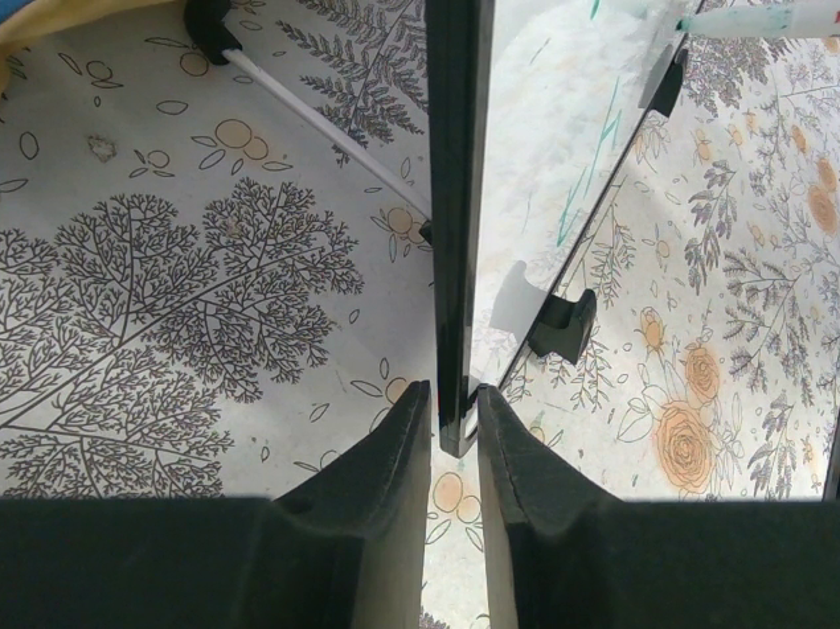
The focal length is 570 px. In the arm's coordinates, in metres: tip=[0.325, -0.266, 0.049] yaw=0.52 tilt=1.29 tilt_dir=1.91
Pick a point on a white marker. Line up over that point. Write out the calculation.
White marker: pixel (826, 25)
Where the gripper would land: (388, 420)
Error right in the picture ~ 0.071 m
Error up in the picture ~ 0.099 m
Picture right, in the arm's axes = (cos(yaw), sin(yaw)) = (cos(0.52), sin(0.52)) = (0.868, 0.497)
Picture up, in the arm's axes = (-sin(yaw), cos(yaw)) = (-0.497, 0.868)
Move = error right * picture right + error up * picture up = 0.071 * (0.868, 0.497) + 0.099 * (-0.497, 0.868) = (0.012, 0.121) m
Target = tip + move = (0.325, -0.266) + (0.012, 0.121) = (0.337, -0.145) m
Length of the move = sqrt(0.012**2 + 0.121**2) = 0.122 m
Lined up before moving (within 0.02 m)? 0.122 >= 0.02, so no
